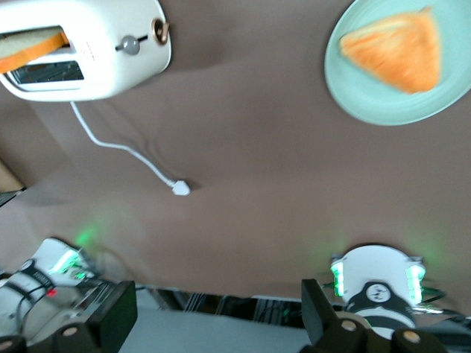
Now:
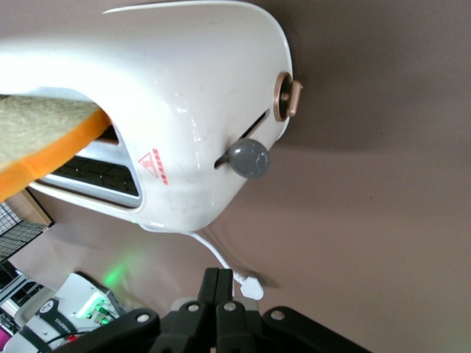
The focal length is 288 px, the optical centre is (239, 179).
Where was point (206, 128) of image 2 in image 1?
[107, 29]
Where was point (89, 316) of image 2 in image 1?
[64, 271]
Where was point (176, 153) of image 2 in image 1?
[96, 41]
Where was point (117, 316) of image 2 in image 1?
[90, 272]
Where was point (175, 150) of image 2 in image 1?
[95, 39]
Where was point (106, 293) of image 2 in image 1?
[79, 250]
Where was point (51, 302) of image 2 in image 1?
[29, 262]
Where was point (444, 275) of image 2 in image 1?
[281, 139]
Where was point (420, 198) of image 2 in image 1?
[252, 88]
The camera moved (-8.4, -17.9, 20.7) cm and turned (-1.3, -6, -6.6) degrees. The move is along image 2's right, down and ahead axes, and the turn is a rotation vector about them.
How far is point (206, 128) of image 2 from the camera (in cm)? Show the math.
Match in image 1: (107, 29)
Lens distortion: small
Corrected for the turn = (107, 29) rotated by (1.3, 6, 6.6) degrees = (158, 14)
Shift in y = 14 - 128 = -114 px
Pixels from centre = 14 - 179 = -165 px
Depth = (focal length × move down - pixels from centre × move ahead) / shift = (288 × (-17.9) - (-165) × 20.7) / (-114) = (-5155.2 - (-3415.5)) / (-114) = -1739.7 / (-114) = 15.3 cm
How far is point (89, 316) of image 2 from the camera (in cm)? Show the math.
Match in image 1: (64, 271)
Lens distortion: small
Corrected for the turn = (64, 271) rotated by (1.3, 6, 6.6) degrees = (96, 241)
Shift in y = 241 - 316 = -75 px
Pixels from centre = 241 - 179 = 62 px
Depth = (focal length × move down - pixels from centre × move ahead) / shift = (288 × (-17.9) - 62 × 20.7) / (-75) = (-5155.2 - 1283.4) / (-75) = -6438.6 / (-75) = 85.8 cm
